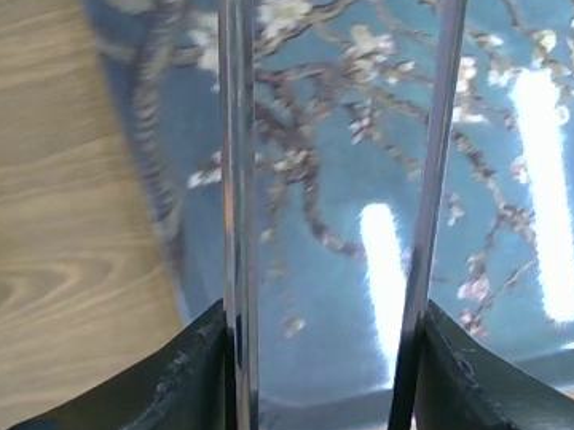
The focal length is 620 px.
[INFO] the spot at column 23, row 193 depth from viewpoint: 296 millimetres
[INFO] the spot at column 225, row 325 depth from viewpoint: 127 millimetres
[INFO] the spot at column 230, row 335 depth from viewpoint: 133 millimetres
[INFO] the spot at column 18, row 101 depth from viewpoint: 287 millimetres
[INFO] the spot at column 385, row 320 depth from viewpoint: 291 millimetres
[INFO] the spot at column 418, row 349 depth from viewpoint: 128 millimetres
